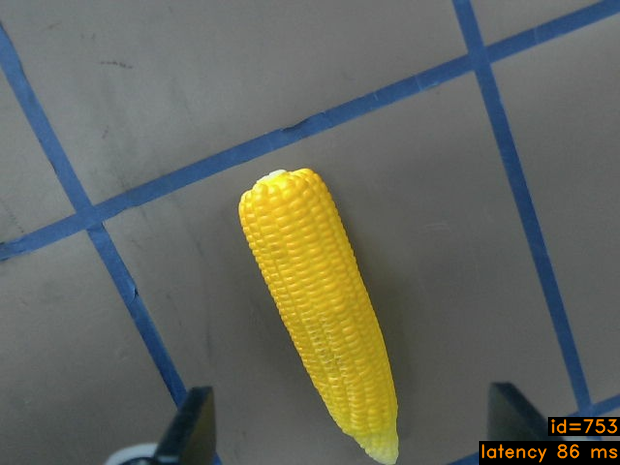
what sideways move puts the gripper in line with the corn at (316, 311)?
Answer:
1.1 centimetres left
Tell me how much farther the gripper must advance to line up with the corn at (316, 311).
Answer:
6.8 centimetres
